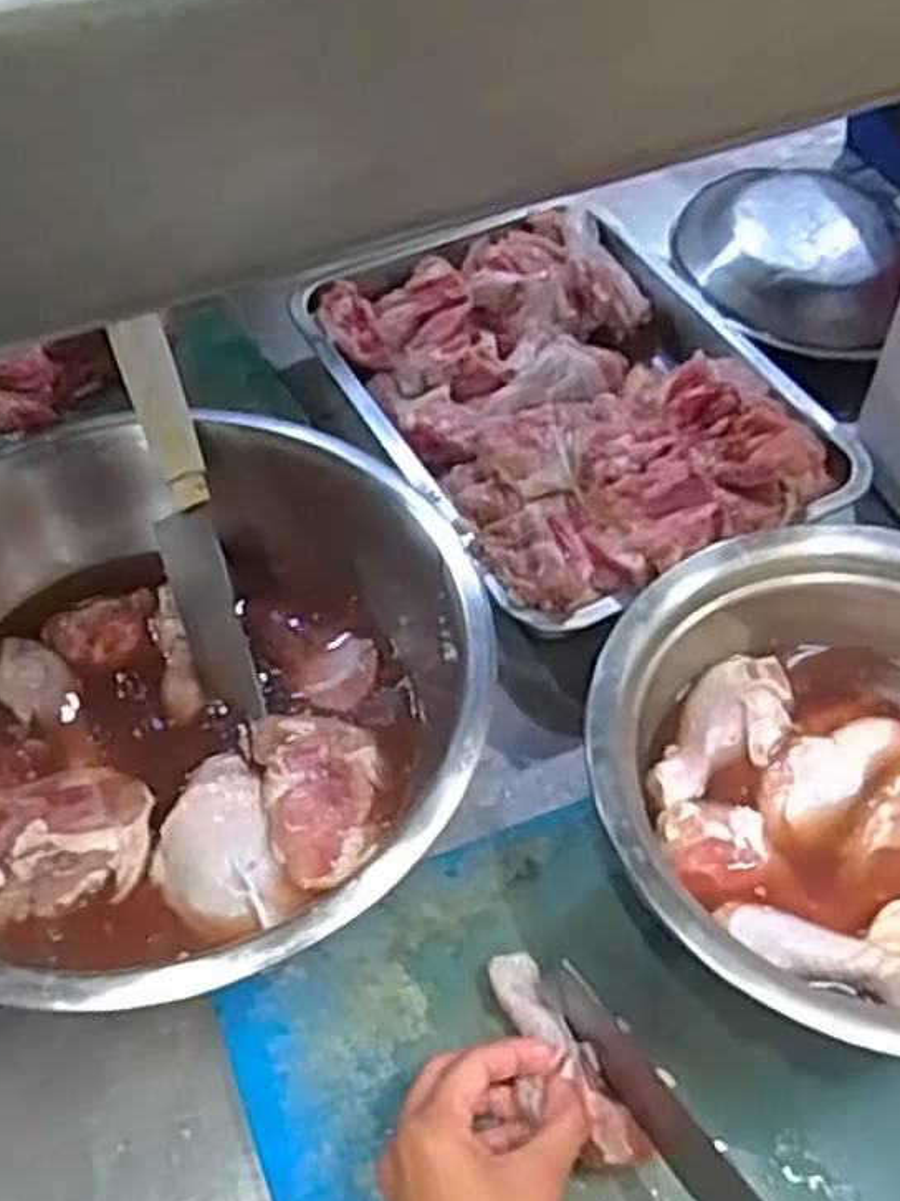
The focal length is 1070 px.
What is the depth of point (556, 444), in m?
0.674
